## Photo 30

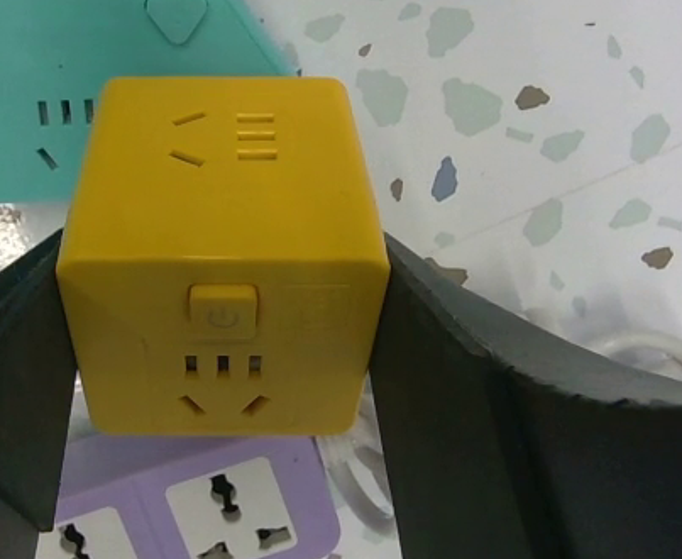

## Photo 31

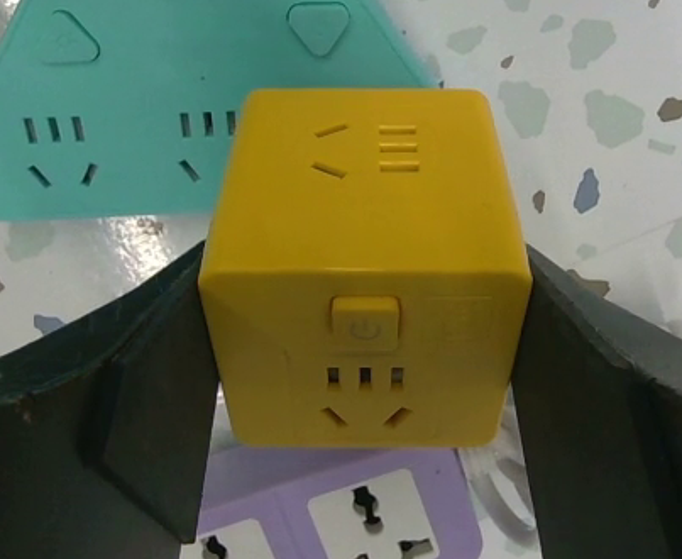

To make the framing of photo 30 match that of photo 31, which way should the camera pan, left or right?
Left
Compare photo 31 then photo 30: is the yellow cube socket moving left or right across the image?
Left
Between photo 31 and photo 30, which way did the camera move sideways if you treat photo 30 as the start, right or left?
Left
